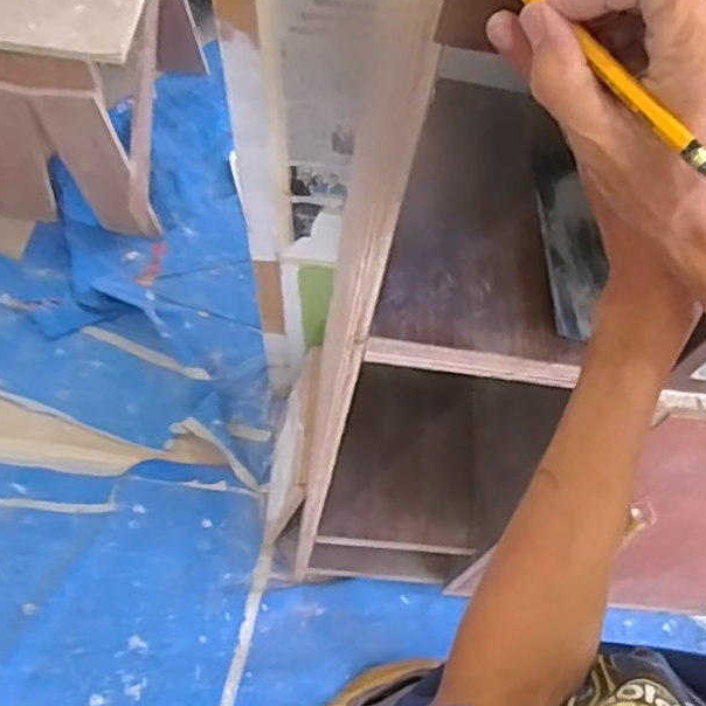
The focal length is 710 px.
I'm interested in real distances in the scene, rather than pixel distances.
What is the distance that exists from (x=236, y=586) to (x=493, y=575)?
1.091 meters

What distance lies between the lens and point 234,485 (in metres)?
1.491

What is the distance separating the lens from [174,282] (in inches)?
69.42

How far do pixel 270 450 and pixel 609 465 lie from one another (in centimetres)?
122.1

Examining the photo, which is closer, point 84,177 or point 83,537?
point 83,537

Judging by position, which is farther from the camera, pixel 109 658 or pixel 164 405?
pixel 164 405

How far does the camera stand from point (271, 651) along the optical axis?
133.1 cm

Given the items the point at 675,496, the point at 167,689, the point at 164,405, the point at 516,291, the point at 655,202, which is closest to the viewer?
the point at 655,202

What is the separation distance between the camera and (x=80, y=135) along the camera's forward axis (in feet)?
5.237

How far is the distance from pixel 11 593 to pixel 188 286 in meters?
0.770

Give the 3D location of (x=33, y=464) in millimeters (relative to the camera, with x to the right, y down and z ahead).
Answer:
(-669, 242, 1535)

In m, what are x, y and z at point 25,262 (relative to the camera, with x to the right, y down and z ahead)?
(-0.792, -0.212, 1.810)

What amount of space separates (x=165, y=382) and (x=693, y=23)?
1.507 metres

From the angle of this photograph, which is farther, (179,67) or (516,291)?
(179,67)

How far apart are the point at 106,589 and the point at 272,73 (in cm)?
101.8

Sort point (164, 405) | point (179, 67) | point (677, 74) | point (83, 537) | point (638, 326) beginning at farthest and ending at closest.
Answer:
point (179, 67) > point (164, 405) > point (83, 537) > point (638, 326) > point (677, 74)

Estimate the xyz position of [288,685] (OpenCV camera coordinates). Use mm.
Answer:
(-120, 629, 1305)

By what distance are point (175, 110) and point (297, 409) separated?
113.7 centimetres

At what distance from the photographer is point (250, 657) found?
1.324 meters

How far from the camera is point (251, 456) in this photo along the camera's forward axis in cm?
150.5

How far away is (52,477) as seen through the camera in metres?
1.516

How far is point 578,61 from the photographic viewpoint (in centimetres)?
27.1

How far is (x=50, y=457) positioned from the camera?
153.9cm
